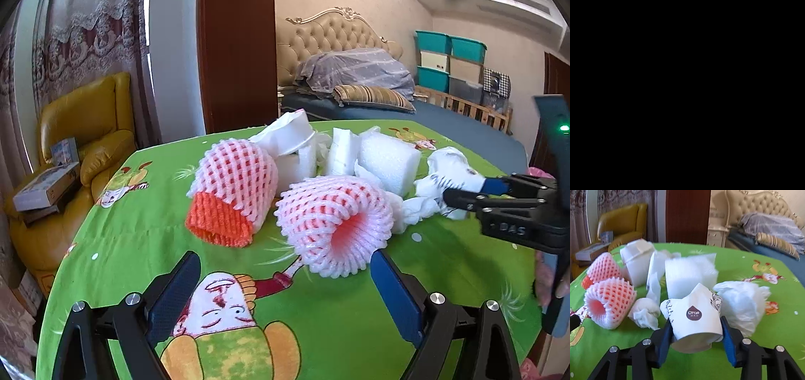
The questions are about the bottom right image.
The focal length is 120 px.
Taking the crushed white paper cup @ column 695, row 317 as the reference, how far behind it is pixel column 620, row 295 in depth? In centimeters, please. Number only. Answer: 5.2
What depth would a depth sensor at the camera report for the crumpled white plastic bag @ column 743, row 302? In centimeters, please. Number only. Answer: 13.1
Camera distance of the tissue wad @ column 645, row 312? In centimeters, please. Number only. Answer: 15.0
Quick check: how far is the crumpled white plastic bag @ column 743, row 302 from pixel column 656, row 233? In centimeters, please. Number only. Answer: 171.1
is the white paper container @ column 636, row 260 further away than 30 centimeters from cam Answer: no
